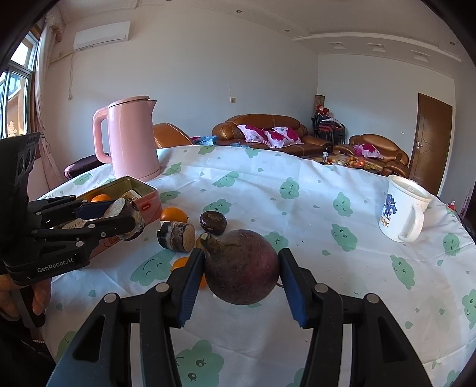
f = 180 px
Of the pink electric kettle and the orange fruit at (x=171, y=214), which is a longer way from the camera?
The pink electric kettle.
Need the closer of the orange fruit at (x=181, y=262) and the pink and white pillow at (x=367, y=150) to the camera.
The orange fruit.
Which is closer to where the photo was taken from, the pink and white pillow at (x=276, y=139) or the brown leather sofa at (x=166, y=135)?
The brown leather sofa.
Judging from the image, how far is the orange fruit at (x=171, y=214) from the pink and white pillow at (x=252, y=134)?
94 inches.
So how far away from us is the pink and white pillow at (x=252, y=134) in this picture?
94 inches.
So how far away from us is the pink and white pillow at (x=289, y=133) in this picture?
112 inches.
